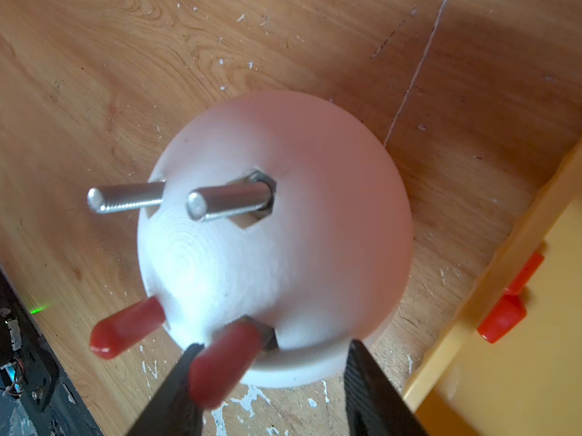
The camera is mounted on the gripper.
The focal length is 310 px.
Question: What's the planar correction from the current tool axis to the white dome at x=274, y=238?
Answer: Left 1 mm / up 34 mm.

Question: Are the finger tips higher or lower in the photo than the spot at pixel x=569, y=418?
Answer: Higher.

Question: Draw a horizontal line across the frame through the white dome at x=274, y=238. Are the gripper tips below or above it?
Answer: Below.

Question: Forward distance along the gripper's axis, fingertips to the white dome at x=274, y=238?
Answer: 12 mm.

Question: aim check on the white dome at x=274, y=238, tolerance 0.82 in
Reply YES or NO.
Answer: NO.

